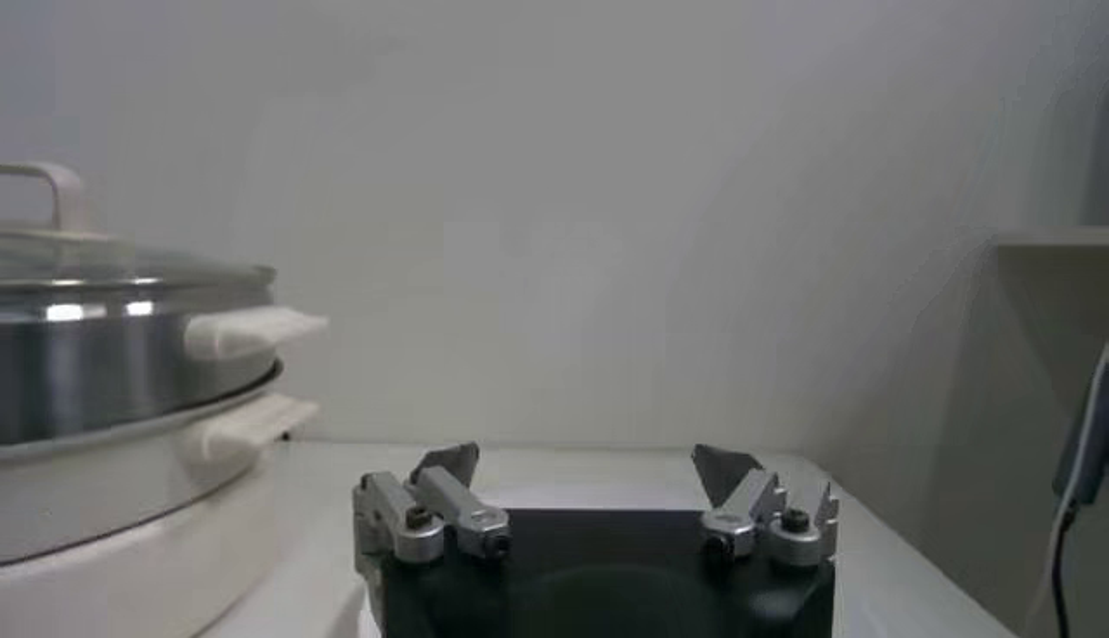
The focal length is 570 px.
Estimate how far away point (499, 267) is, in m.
0.661
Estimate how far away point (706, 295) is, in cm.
66.7
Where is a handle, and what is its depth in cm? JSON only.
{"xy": [236, 432], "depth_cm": 32.0}
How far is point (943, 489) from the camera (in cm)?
70.5
